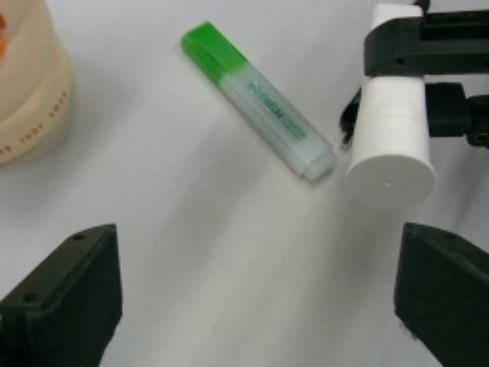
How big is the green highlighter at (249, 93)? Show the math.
True size: about 12.3 cm
Edges: (188, 31), (327, 172)
Apparent size = sqrt((327 - 188)^2 + (172 - 31)^2) = 198 px
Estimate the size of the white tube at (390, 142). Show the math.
True size: about 5.2 cm
Edges: (390, 77), (390, 207)
Apparent size = 207 - 77 = 130 px
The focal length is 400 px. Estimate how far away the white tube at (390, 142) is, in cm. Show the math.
Distance from the camera = focal length * true size / apparent size = 400 * 5.2 / 130 = 16.0 cm
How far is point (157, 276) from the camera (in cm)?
20.8
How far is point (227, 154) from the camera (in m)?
0.235
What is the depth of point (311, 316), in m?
0.208
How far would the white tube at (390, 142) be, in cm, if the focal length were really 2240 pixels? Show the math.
Distance from the camera = focal length * true size / apparent size = 2240 * 5.2 / 130 = 89.6 cm
